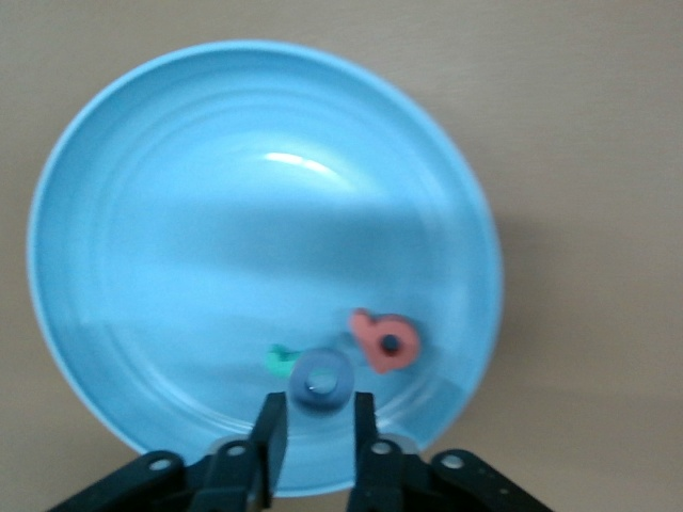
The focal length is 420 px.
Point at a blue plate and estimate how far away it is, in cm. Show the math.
Position in the image: (160, 149)
Edges: (28, 261), (495, 237)
Size in the image = sqrt((495 - 28)^2 + (261 - 237)^2) = 468 px
Physical size: about 19.4 cm
Depth = focal length * physical size / size in the image = 420 * 19.4 / 468 = 17.4 cm
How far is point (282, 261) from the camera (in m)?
0.188
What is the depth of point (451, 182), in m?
0.163
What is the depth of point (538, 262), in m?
0.187
